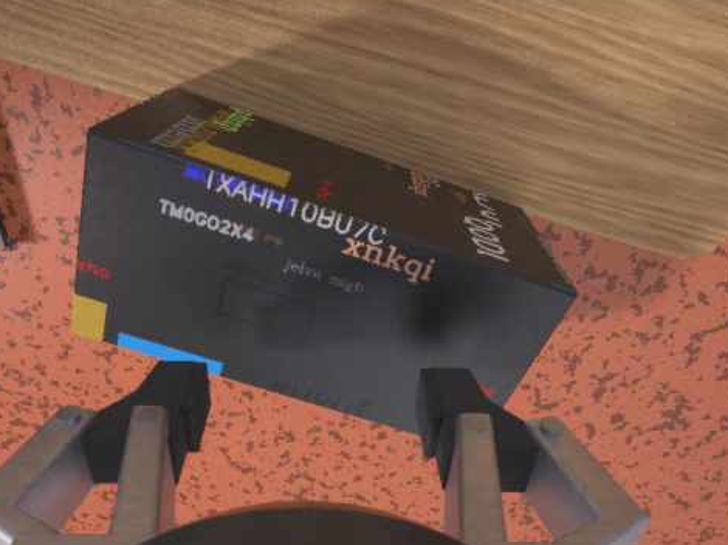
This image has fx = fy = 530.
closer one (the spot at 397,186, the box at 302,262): The box at 302,262
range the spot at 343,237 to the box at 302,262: 0.5 inches
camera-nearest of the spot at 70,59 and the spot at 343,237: The spot at 343,237
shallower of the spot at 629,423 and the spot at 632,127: The spot at 632,127
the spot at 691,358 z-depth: 8.2 inches
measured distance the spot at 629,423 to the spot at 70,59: 9.6 inches
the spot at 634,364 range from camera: 8.3 inches
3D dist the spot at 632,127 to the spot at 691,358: 3.8 inches
